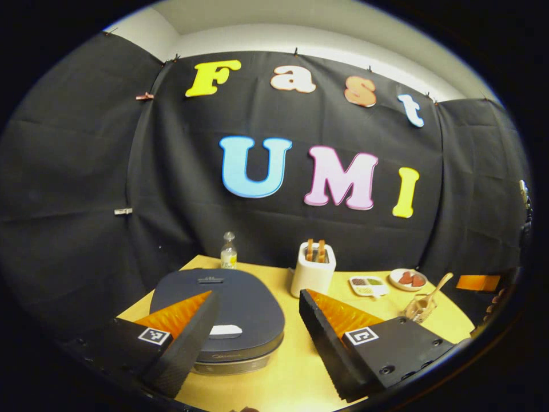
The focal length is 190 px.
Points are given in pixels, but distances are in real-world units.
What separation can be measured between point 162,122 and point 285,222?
2.931 ft

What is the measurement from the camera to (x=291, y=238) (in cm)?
84.4

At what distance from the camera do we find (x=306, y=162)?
0.822 metres

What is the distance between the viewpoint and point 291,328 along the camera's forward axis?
40.8 centimetres

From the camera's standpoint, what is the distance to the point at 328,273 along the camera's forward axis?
21.00 inches

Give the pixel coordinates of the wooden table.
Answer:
(294, 371)

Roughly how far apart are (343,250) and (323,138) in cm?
63.4

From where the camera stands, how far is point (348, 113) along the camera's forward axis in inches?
30.49

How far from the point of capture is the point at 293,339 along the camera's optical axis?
0.360 m

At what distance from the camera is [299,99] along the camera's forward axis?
786 millimetres

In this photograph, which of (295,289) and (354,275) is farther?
(354,275)

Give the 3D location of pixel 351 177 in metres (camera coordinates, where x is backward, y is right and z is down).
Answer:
(-0.812, 0.370, -0.157)

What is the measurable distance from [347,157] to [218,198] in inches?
25.64

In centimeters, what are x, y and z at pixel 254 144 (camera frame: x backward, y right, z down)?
(-81.3, -8.9, -32.9)

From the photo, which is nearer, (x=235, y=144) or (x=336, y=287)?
(x=336, y=287)

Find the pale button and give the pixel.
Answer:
(226, 330)

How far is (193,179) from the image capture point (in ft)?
2.631

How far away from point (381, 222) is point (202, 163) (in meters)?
0.962

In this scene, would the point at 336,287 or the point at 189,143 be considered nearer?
the point at 336,287
